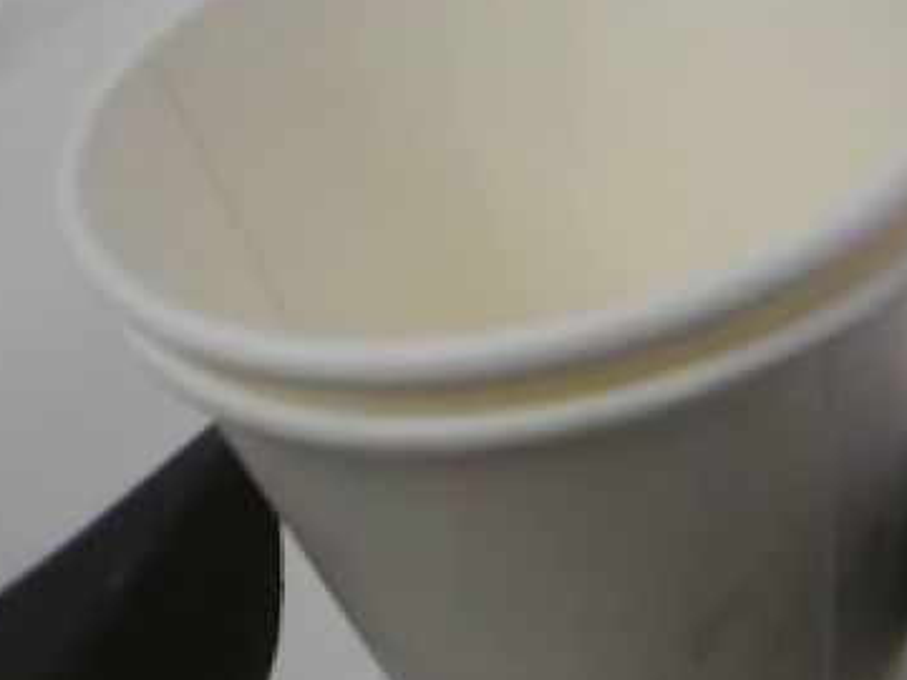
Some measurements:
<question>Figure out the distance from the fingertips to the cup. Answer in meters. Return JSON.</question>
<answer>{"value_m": 0.032}</answer>
